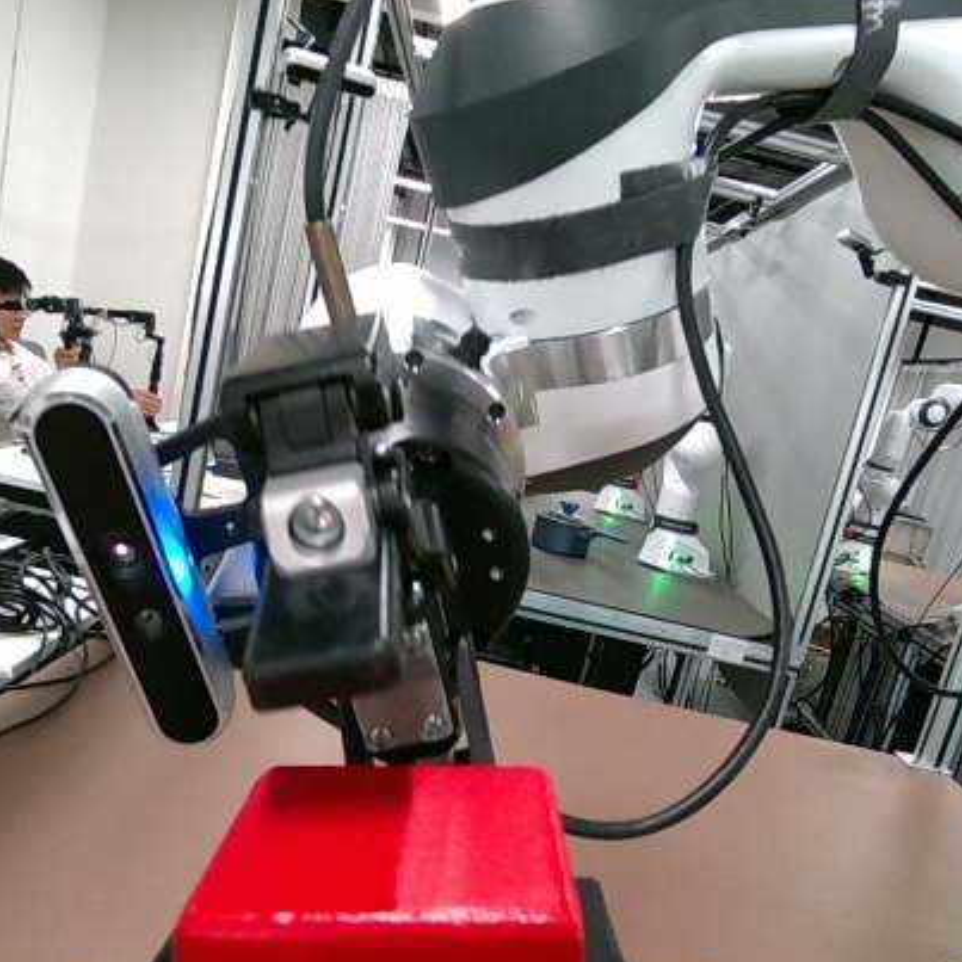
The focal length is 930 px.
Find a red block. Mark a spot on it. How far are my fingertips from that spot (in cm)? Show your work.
Where the fingertips would meet: at (400, 925), depth: about 16.4 cm
Red block: at (380, 936), depth: about 11.4 cm
Forward = object depth - fingertip depth = 11.4 - 16.4 = -5.0 cm
Right of the fingertips: about 0.1 cm
Down from the fingertips: about -1.7 cm
Straight-line distance = sqrt(forward^2 + right^2 + down^2) = sqrt((-5.0)^2 + 0.1^2 + (-1.7)^2) = 5.3 cm
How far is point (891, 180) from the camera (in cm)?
39.5
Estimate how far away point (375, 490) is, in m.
0.172
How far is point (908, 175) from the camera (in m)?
0.389
